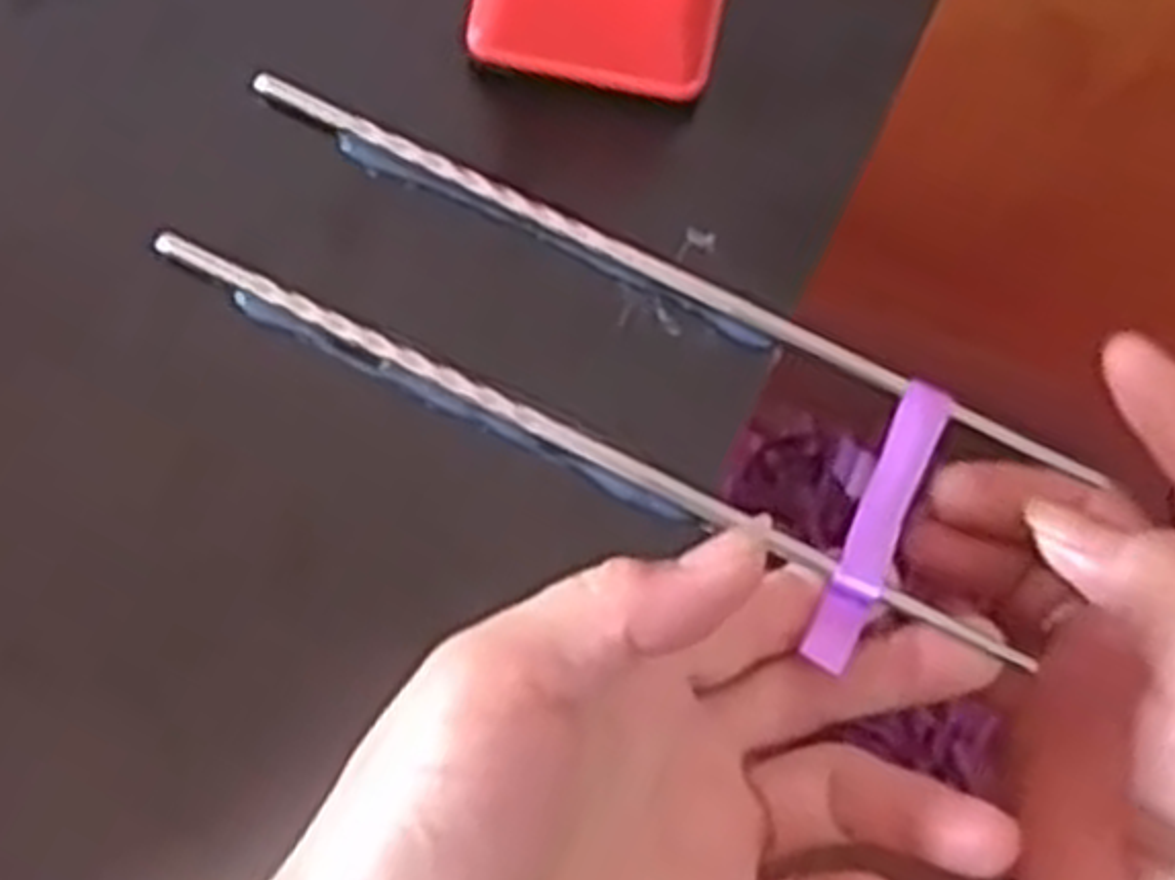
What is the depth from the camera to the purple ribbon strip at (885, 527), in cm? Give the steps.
Edges: (937, 388), (822, 669)
Real size parallel to the image plane ≈ 6.9 cm
Size in pixels = √((937 - 822)² + (669 - 388)²) = 304 px
Focal length ≈ 1590 px
Depth = focal length × real size / size in pixels = 1590 × 6.9 / 304 = 36.1 cm
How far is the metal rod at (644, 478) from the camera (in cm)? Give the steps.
Edges: (155, 244), (1023, 667)
Real size parallel to the image plane ≈ 22.6 cm
Size in pixels = √((1023 - 155)² + (667 - 244)²) = 966 px
Depth = focal length × real size / size in pixels = 1590 × 22.6 / 966 = 37.2 cm
